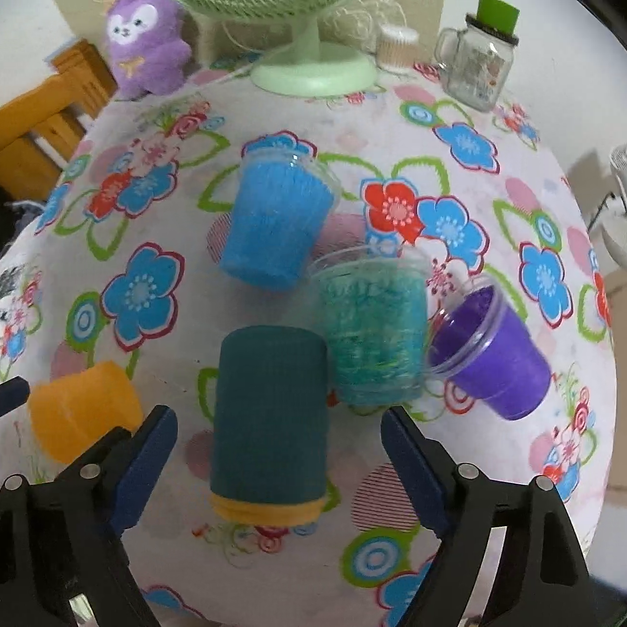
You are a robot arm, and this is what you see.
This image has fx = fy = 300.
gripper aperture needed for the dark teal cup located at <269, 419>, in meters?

0.063m wide.

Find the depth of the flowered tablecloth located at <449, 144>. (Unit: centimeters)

Roughly 23.9cm from the viewpoint.

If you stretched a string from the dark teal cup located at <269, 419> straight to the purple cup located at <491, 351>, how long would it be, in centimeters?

I'd say 12.1cm.

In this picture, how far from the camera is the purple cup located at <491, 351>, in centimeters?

About 12.6cm.

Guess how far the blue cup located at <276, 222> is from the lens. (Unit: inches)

6.7in from the camera.

